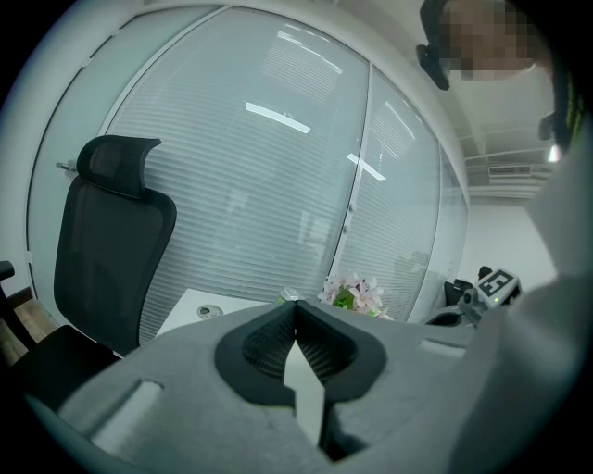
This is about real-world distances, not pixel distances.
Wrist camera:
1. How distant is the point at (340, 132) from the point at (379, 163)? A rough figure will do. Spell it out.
twenty-seven centimetres
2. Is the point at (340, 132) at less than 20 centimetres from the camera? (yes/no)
no
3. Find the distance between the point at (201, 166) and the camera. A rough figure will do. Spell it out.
thirty-seven centimetres
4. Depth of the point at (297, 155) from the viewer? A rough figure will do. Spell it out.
forty-eight centimetres
